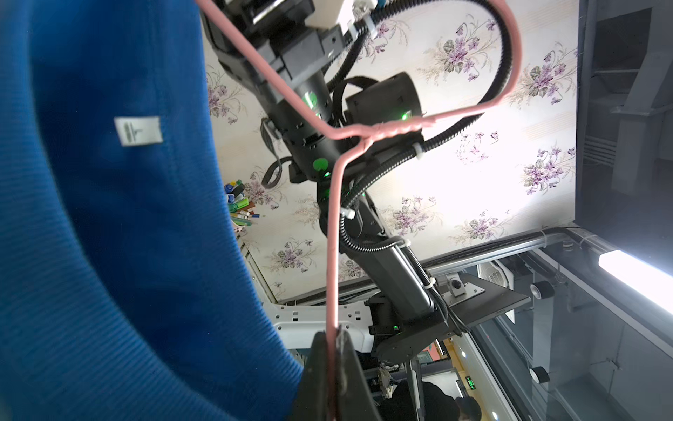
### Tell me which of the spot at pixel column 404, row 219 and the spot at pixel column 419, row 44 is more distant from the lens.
The spot at pixel column 404, row 219.

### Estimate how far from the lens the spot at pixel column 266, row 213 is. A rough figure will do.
68 centimeters.

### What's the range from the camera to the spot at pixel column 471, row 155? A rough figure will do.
62 centimeters.

